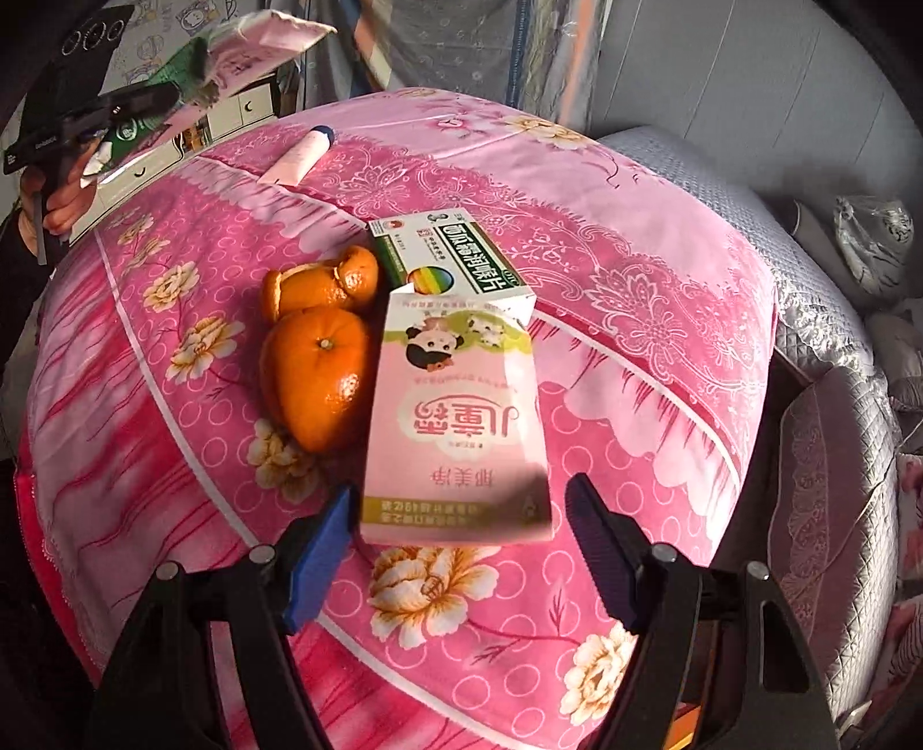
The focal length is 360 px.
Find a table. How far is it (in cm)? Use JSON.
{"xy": [635, 289], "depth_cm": 21.5}
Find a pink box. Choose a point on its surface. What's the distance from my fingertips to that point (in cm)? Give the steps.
Where the fingertips would meet: at (464, 490), depth ~ 12.9 cm
Pink box: at (456, 427), depth ~ 12.0 cm
Forward = object depth - fingertip depth = 12.0 - 12.9 = -0.9 cm
Right of the fingertips ~ -0.3 cm
Down from the fingertips ~ -2.5 cm
Total distance = sqrt(forward**2 + right**2 + down**2) = sqrt((-0.9)**2 + (-0.3)**2 + (-2.5)**2) = 2.7 cm
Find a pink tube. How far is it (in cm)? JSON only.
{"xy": [300, 153], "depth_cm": 27.3}
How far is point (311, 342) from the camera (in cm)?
12.9
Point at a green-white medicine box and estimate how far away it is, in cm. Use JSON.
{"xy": [456, 260], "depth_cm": 18.1}
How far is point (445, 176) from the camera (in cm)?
27.8
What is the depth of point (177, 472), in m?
0.12
